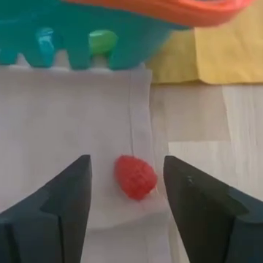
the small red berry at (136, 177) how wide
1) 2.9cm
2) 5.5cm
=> 1) 2.9cm
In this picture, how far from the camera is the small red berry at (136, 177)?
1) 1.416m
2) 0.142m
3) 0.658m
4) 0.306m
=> 2) 0.142m
